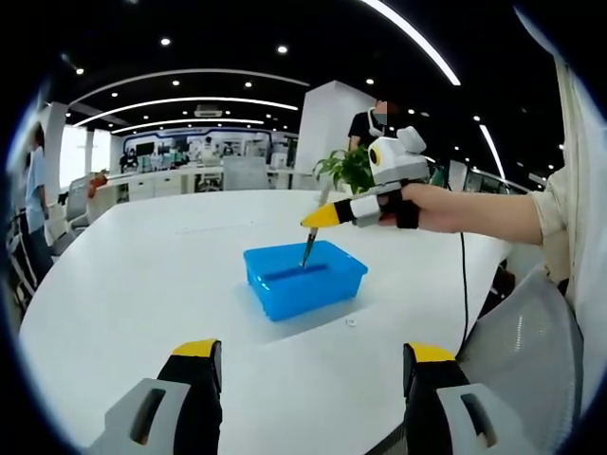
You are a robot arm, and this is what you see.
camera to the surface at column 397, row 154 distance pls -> 21.6 centimetres.
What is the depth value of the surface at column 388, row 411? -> 14.2 centimetres.
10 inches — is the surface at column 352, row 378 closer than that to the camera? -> Yes.
